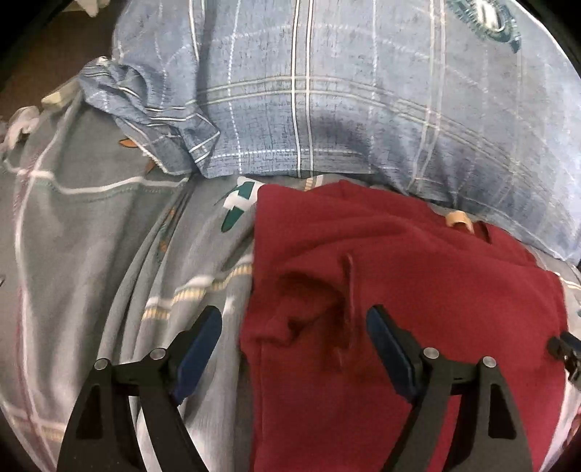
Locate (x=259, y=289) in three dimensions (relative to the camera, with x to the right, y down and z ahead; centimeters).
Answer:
(-2.0, 2.7, 13.8)

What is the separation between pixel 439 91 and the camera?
0.158 metres

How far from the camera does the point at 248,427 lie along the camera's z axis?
96mm

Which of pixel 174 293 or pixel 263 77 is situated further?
pixel 263 77

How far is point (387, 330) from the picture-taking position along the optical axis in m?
0.085

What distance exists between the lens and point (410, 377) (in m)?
0.061

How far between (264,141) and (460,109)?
22.6 centimetres

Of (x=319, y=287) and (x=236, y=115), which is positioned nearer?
(x=319, y=287)

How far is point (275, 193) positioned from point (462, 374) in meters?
0.169

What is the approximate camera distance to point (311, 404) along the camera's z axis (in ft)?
0.329

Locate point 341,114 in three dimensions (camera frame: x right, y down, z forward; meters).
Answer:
(0.047, -0.125, 0.186)

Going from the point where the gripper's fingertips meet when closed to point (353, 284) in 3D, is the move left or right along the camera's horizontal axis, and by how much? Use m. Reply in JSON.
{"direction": "right", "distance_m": 0.039}

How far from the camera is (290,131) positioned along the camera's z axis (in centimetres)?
20.3

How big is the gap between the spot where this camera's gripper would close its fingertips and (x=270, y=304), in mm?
13

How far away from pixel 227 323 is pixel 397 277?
4.53 inches

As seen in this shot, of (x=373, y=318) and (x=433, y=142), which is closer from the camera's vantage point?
(x=373, y=318)

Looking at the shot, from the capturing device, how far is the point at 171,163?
0.218 m

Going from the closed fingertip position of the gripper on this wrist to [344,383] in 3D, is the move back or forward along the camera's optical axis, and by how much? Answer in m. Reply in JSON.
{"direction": "back", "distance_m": 0.022}

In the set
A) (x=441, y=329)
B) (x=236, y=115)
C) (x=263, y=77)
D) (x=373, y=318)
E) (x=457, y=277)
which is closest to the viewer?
(x=373, y=318)

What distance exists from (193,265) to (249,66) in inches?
7.63

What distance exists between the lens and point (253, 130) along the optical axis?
8.15 inches

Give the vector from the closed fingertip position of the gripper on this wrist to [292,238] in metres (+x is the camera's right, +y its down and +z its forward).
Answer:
(0.001, -0.040, 0.025)

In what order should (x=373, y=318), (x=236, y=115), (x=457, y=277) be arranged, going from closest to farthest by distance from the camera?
(x=373, y=318), (x=457, y=277), (x=236, y=115)

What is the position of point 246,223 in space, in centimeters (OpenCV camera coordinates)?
(-3.7, -1.8, 18.0)

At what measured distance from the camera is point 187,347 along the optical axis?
0.073m

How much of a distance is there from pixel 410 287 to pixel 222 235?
5.77 inches

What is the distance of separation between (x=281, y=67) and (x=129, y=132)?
6.73 inches
